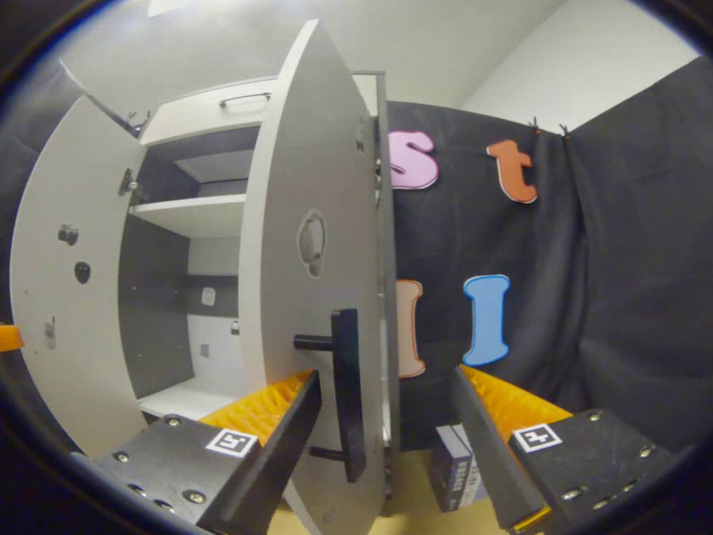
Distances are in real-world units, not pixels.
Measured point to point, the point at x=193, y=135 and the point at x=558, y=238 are 1.042 metres apart.
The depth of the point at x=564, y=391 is 0.693 metres.
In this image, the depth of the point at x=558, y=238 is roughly 0.698 metres.
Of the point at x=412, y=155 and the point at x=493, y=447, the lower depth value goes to the point at x=493, y=447.
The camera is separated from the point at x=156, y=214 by 0.439 metres.
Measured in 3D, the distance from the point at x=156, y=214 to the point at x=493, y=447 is 0.623 metres.
